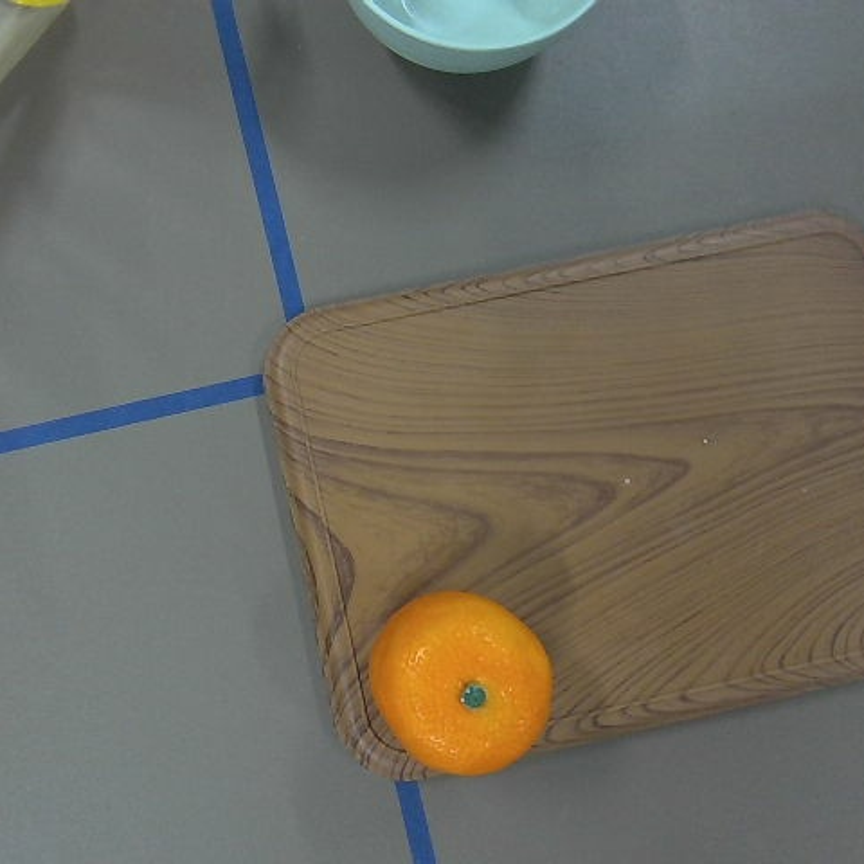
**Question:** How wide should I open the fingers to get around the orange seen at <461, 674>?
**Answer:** around 6.8 cm

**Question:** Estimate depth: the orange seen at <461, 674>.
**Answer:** around 32.5 cm

